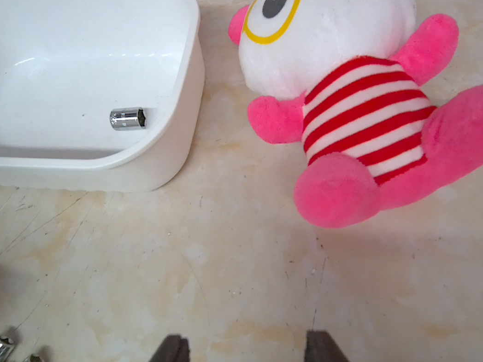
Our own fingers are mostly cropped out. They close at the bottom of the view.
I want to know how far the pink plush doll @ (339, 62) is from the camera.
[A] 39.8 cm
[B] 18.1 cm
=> [B] 18.1 cm
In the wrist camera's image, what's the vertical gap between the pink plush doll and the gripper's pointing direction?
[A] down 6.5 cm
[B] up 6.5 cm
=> [B] up 6.5 cm
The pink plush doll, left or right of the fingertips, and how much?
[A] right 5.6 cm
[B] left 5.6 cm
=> [A] right 5.6 cm
